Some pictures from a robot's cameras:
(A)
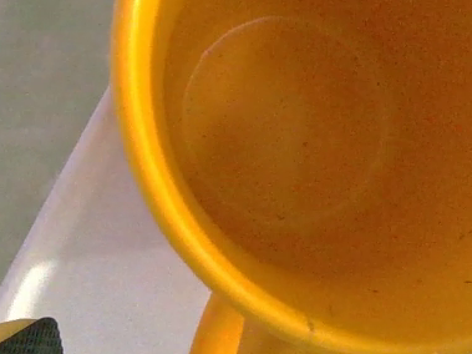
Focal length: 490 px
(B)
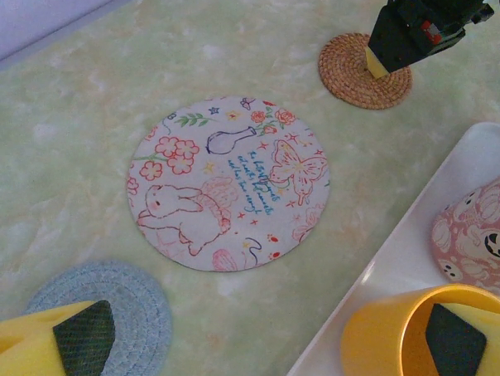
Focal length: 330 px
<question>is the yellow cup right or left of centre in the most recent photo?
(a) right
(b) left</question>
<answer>(a) right</answer>
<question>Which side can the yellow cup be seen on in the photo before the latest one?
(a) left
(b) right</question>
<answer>(b) right</answer>
